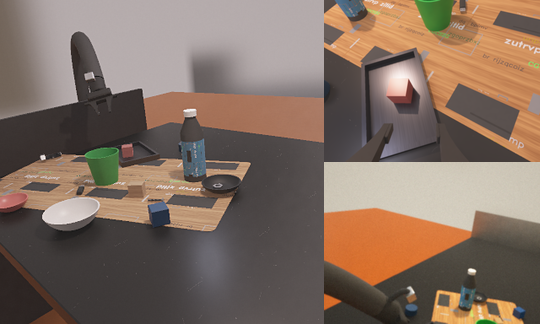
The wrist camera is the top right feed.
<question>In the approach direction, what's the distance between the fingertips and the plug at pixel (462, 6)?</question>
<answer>Around 297 millimetres.</answer>
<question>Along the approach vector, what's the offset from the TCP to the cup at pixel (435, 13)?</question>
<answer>Around 221 millimetres.</answer>
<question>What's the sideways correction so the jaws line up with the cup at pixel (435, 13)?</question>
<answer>Right by 24 millimetres.</answer>
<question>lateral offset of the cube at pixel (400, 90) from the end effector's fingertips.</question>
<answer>Left by 36 millimetres.</answer>
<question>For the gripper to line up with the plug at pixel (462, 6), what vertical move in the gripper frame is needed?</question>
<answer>Up by 126 millimetres.</answer>
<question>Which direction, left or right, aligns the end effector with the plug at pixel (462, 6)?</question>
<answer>Right.</answer>
